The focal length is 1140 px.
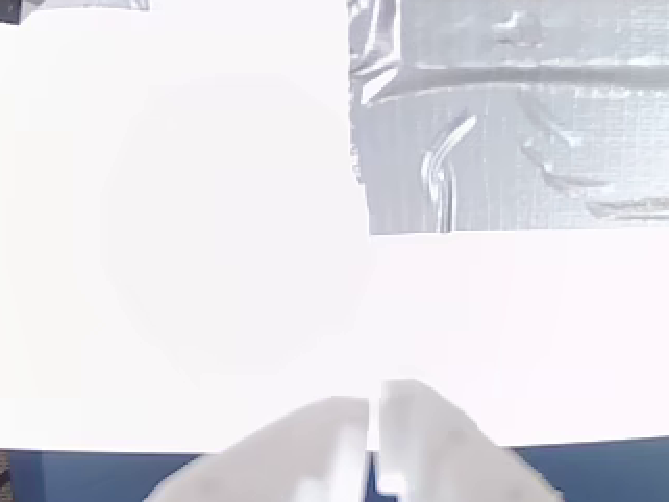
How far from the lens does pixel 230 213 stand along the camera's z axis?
0.757 feet

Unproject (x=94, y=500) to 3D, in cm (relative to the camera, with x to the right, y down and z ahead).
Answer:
(-11.4, 12.2, 52.7)

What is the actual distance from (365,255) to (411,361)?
0.027 metres

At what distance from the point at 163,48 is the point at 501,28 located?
6.5 centimetres

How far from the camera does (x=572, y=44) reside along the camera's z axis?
0.210 metres

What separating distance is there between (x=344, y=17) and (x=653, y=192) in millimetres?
73

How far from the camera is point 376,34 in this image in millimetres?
213

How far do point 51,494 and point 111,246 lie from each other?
33.0 cm

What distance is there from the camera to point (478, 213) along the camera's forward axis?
229mm

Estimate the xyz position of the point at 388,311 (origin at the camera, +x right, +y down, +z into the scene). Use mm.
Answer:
(11, 13, 239)

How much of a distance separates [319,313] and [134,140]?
53 mm

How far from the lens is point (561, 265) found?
0.233m

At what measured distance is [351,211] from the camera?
0.753 ft

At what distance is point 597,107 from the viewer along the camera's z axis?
0.712 feet

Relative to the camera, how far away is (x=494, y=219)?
22.9 cm

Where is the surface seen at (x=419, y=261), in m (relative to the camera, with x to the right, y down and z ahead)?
(0.017, 0.002, 0.234)

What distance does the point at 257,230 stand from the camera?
23.2 cm

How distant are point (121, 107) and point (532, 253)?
8.8 cm
